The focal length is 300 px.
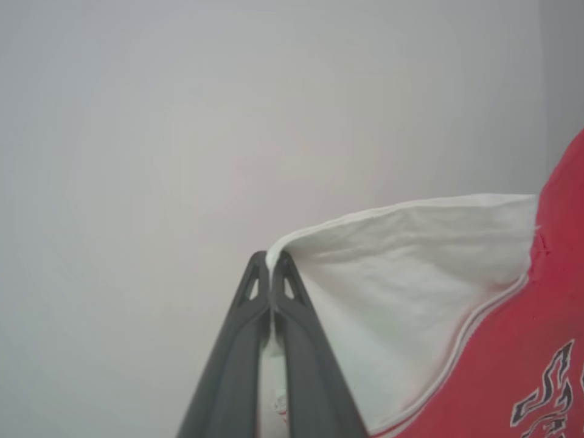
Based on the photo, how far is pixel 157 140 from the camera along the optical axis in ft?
1.220

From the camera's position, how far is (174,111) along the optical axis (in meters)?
0.372

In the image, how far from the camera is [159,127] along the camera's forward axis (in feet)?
1.219

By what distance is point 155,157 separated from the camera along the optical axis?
37.2cm
